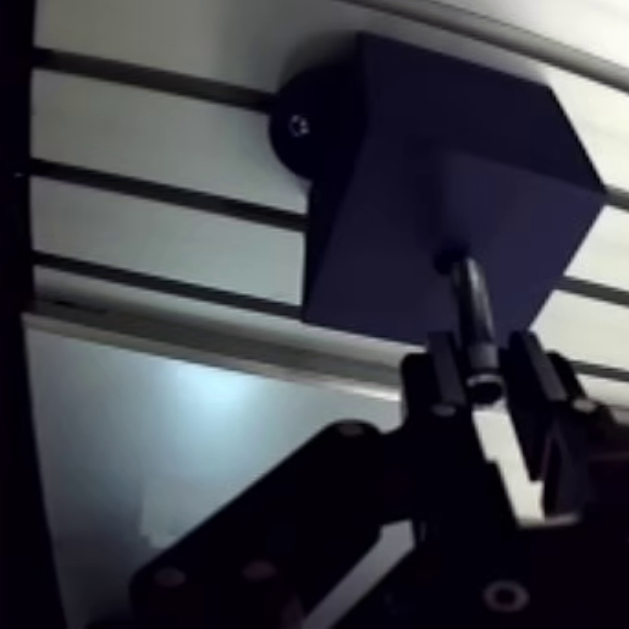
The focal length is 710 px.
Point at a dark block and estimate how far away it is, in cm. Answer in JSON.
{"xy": [444, 164], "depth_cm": 18.9}
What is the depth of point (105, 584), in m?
0.51
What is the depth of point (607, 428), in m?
0.13
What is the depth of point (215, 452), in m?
0.38
